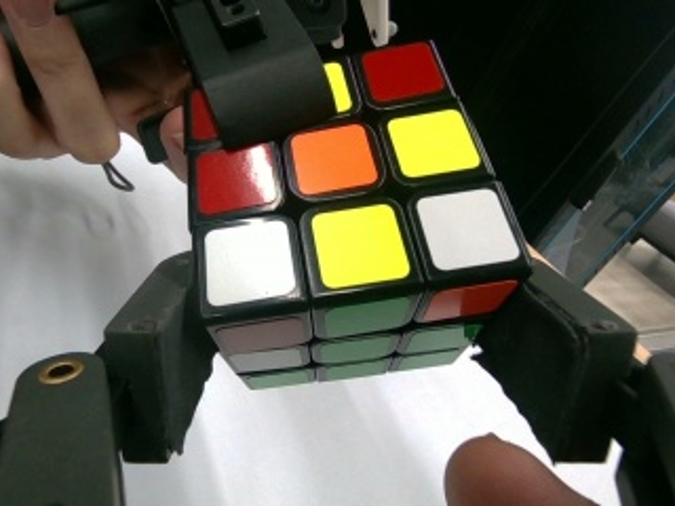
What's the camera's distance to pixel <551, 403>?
7.5 centimeters.
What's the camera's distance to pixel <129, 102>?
17.4 centimeters.
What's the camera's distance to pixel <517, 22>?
140.9 centimeters.
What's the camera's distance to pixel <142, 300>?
7.3 centimeters.
